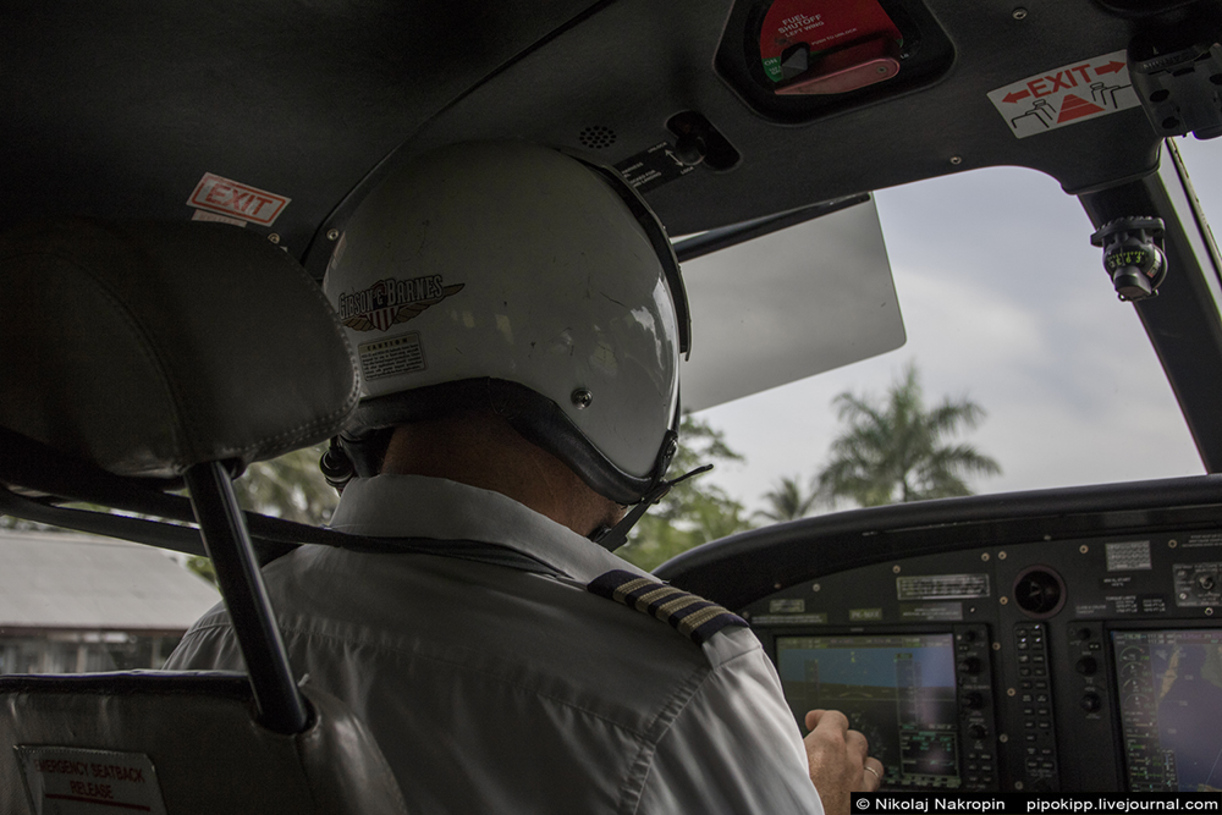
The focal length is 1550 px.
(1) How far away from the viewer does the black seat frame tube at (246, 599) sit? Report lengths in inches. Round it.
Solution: Looking through the camera, the black seat frame tube at (246, 599) is about 29 in away.
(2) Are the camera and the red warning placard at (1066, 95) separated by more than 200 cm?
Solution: No.
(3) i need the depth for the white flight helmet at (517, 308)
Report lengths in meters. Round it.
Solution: Seen from the camera, the white flight helmet at (517, 308) lies at a depth of 1.04 m.
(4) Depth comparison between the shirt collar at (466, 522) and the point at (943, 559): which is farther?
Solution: Of the shirt collar at (466, 522) and the point at (943, 559), the more distant from the viewpoint is the point at (943, 559).
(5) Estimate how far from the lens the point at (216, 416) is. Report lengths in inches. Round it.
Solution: From where the picture was taken, the point at (216, 416) is about 29 in away.
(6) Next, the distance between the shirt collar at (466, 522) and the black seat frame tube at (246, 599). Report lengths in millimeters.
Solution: Taking depth into account, the shirt collar at (466, 522) and the black seat frame tube at (246, 599) are 230 mm apart.
